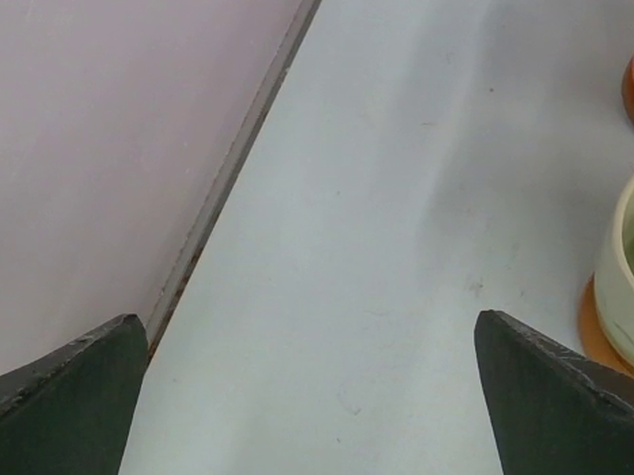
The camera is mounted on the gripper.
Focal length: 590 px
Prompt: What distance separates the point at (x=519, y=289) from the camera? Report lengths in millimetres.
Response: The camera is 305 mm from the point at (x=519, y=289).

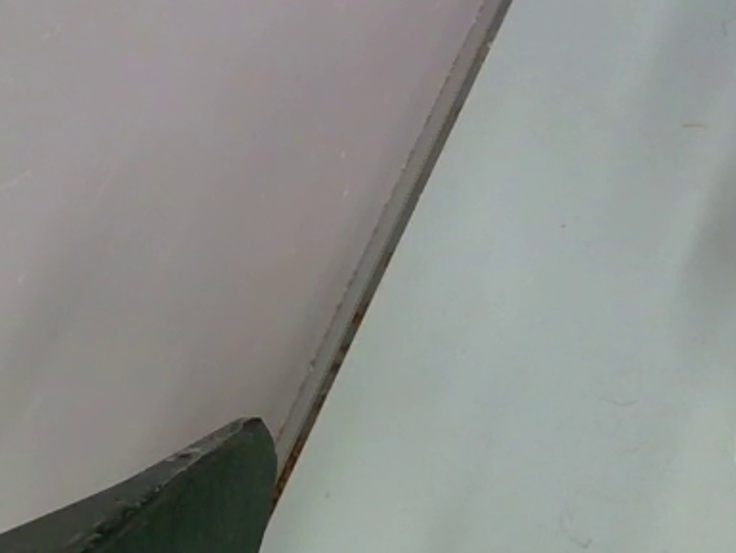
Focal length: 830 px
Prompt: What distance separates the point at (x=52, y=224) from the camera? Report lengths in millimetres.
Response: The camera is 309 mm from the point at (x=52, y=224).

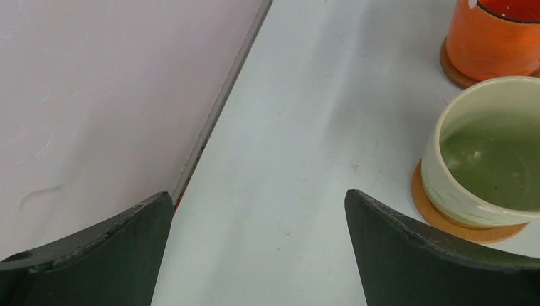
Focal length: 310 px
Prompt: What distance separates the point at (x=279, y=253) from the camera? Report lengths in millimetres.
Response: The camera is 292 mm from the point at (x=279, y=253).

